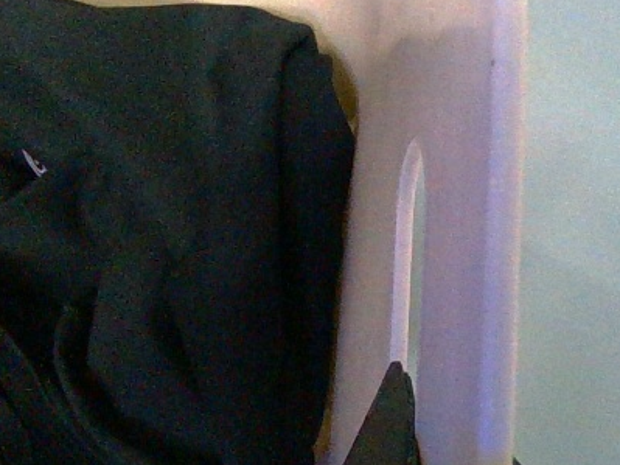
Q: Depth to pixel 94,25, please. [m]
A: 0.215 meters
Q: Compare the depth of pixel 369,456 and pixel 250,52; which is closer to the camera?
A: Pixel 369,456
Q: Does pixel 397,451 lie farther from the camera than pixel 246,335? Yes or no?
A: No
Q: At what distance from the camera does pixel 235,316 appear (m)?
A: 0.193 meters
Q: So is pixel 78,282 further from the camera than 0.34 meters, would you say? Yes or no?
A: No
